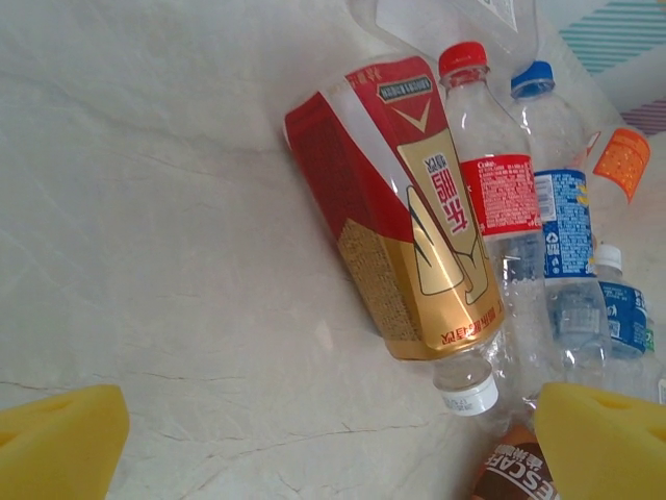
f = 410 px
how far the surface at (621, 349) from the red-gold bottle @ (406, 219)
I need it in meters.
Around 0.248 meters.

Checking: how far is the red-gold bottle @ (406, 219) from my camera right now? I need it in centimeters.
I'd estimate 17.7 centimeters.

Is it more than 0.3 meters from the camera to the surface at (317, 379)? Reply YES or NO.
NO

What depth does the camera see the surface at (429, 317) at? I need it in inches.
Roughly 7.4 inches.

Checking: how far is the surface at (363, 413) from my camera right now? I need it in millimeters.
I'd estimate 222 millimeters.

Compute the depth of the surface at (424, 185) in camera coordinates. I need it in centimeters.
Looks like 17.6 centimeters.

